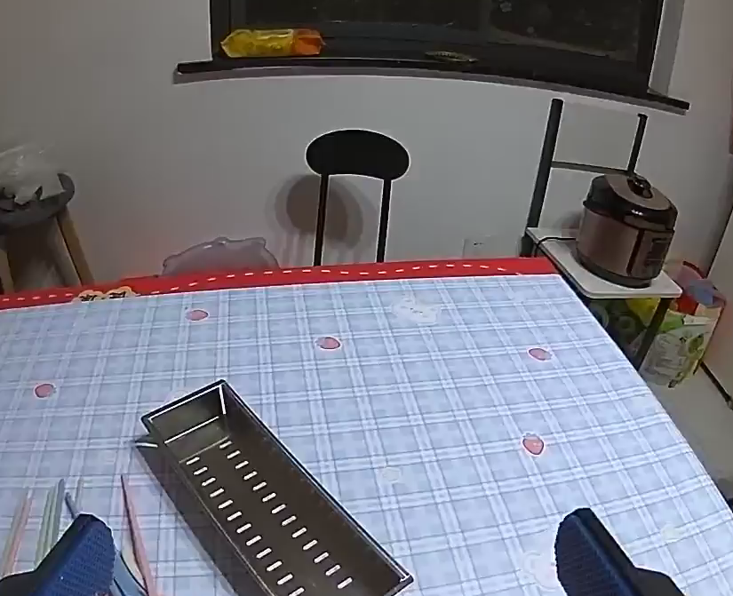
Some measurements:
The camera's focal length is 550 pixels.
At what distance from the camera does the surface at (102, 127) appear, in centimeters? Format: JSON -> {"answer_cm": 126.7}
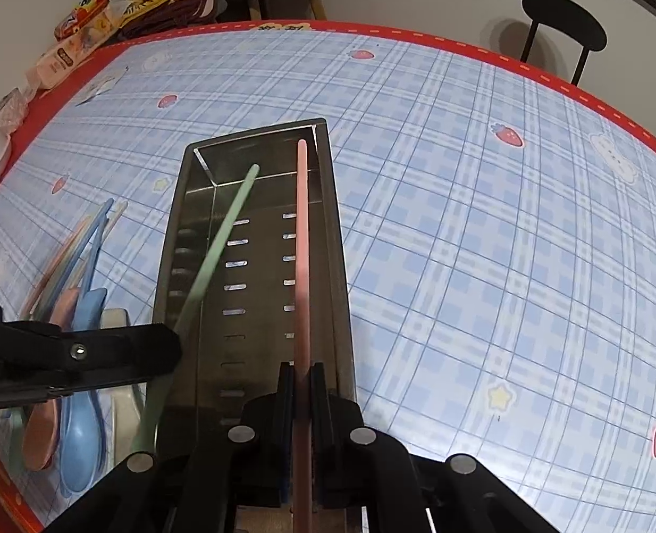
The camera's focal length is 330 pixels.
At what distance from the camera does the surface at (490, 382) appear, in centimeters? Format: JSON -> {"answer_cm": 15.3}
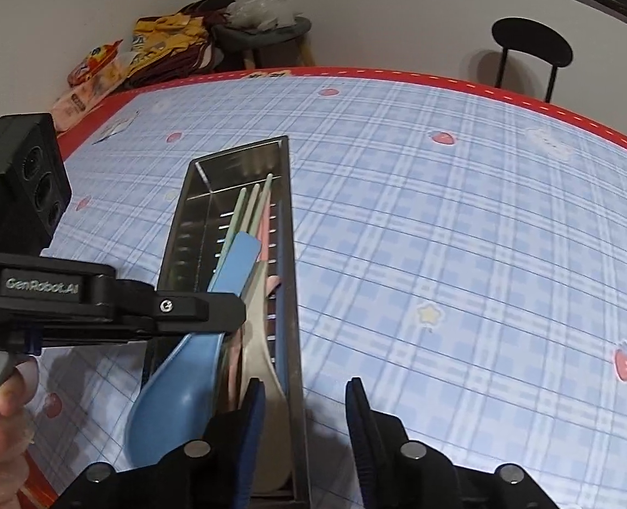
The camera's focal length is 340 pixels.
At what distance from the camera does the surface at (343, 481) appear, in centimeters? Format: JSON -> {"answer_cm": 15.1}
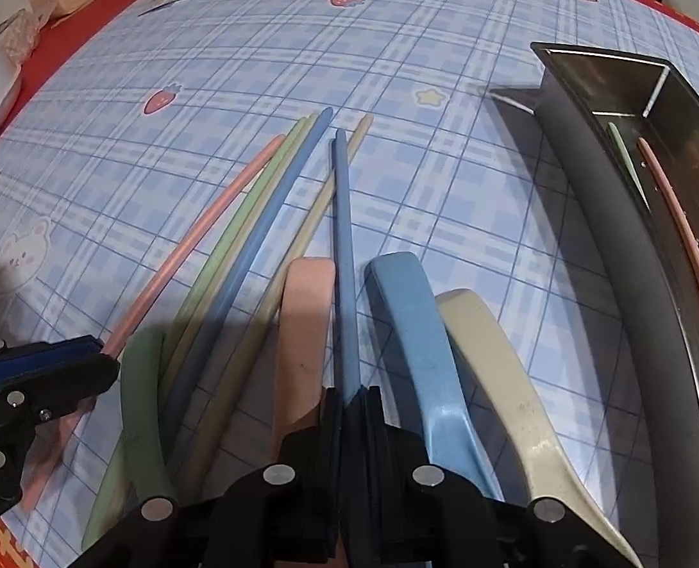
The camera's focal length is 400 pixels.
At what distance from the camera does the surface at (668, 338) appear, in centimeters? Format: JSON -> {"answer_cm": 9.5}
